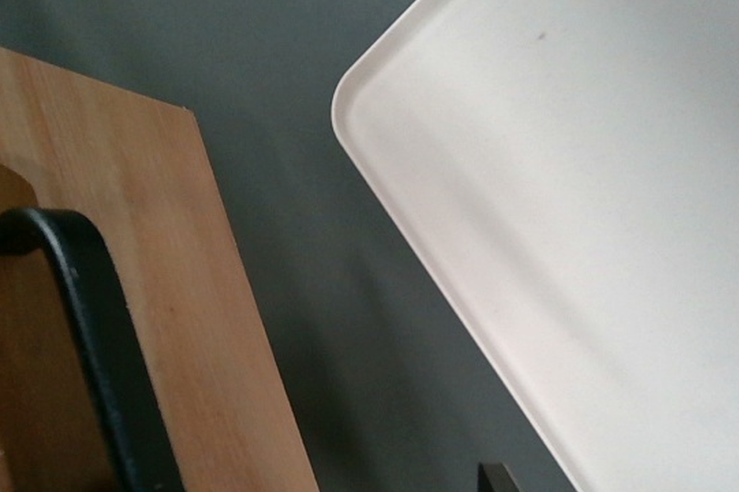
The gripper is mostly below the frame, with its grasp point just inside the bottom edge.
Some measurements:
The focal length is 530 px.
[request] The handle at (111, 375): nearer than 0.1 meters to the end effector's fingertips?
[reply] Yep.
